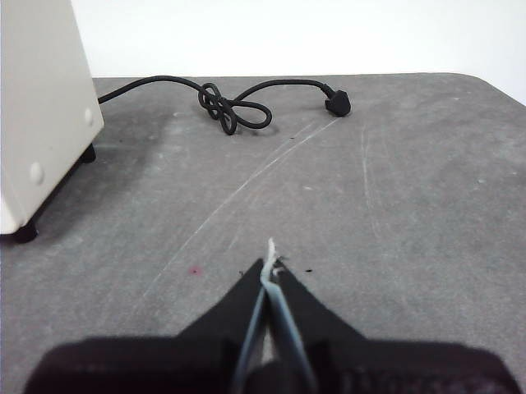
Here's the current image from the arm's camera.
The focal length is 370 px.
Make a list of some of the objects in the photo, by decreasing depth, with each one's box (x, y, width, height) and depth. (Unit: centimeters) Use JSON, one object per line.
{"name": "black power cord", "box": [98, 76, 253, 59], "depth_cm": 50.8}
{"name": "white appliance", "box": [0, 0, 104, 234], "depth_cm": 32.7}

